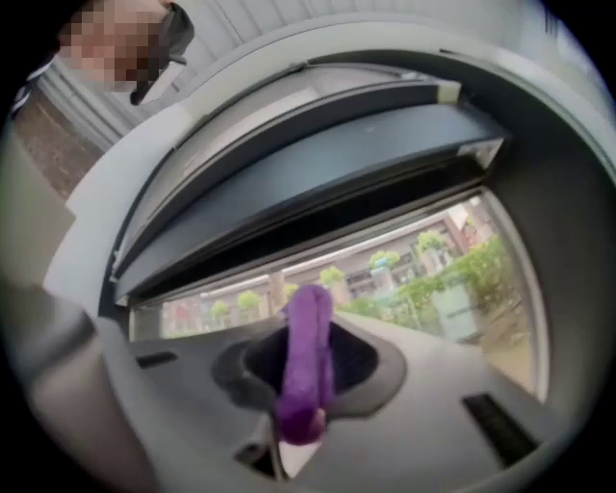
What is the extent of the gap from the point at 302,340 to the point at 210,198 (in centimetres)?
13.3

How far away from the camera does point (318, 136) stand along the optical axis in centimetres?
9.1

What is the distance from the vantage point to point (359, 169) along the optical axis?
0.234ft

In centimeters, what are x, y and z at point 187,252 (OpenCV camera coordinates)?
(-10.3, 0.8, 10.1)

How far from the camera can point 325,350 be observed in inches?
3.19

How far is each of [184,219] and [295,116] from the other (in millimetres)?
139

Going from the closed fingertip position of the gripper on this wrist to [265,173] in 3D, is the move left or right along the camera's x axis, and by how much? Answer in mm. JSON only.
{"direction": "left", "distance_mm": 25}

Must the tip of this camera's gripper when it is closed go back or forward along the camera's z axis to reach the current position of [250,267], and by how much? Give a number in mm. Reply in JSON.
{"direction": "forward", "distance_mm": 29}

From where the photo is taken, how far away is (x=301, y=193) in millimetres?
79

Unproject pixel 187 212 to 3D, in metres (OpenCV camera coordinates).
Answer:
(-0.125, -0.032, 0.120)

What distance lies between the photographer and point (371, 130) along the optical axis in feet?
0.259

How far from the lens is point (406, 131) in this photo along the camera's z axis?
0.070 metres

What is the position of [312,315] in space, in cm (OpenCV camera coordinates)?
(0.2, 4.8, 9.0)

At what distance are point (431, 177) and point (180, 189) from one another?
228mm

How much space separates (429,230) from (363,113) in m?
0.125

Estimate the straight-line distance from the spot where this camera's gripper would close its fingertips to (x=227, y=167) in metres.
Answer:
0.136

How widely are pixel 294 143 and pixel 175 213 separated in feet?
0.483

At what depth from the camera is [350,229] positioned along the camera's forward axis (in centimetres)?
11.5

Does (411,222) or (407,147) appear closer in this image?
(407,147)

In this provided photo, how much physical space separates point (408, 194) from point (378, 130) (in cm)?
5.2

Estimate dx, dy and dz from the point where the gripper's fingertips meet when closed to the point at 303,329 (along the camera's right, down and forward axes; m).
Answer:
(0.003, 0.002, -0.022)

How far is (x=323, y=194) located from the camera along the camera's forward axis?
84mm

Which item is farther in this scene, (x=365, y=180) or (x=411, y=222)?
(x=411, y=222)

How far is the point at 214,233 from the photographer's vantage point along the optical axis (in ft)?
0.309
